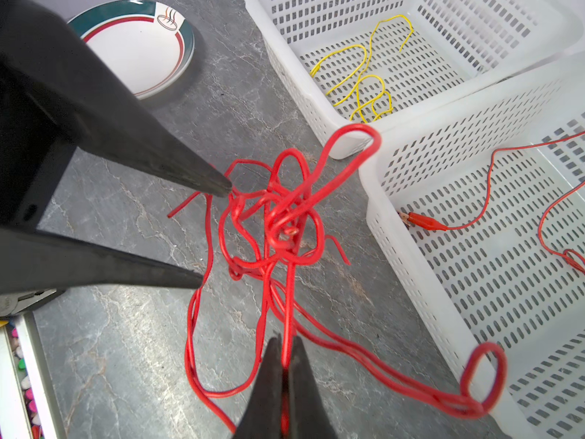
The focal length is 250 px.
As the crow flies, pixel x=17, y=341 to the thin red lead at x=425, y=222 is 44.2 cm.
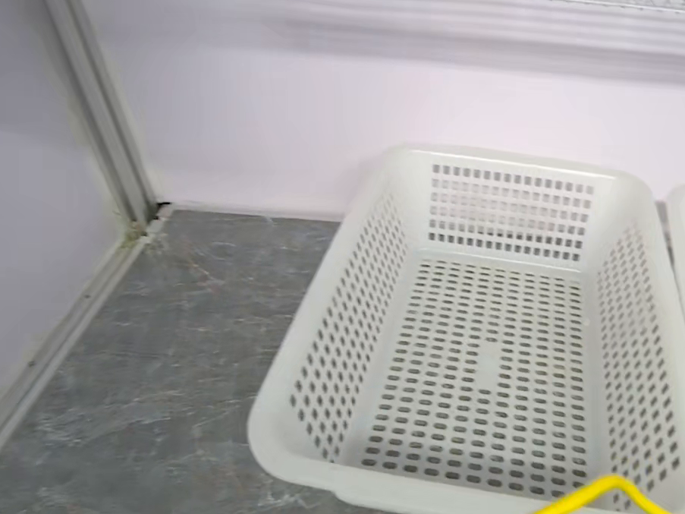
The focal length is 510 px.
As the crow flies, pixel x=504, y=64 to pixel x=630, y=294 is 25.5 cm.
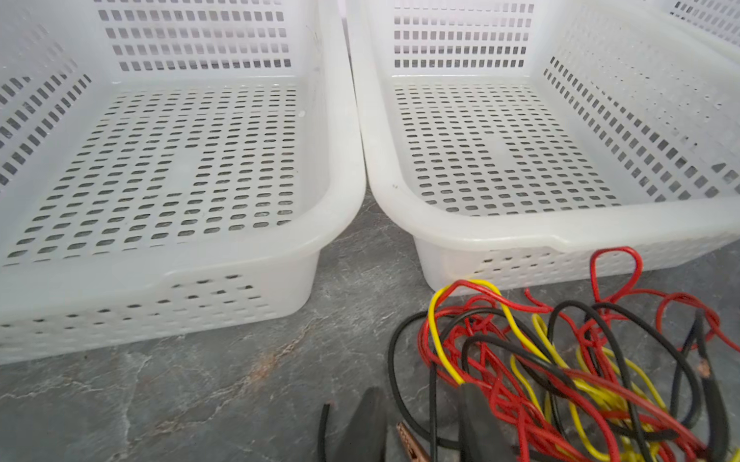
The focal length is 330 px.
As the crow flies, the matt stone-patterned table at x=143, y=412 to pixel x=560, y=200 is 29.8 cm.
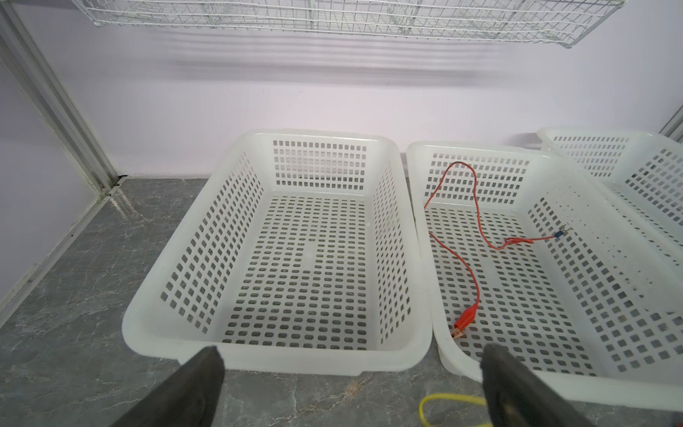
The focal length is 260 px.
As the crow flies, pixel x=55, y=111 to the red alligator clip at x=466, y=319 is 69.0 cm.
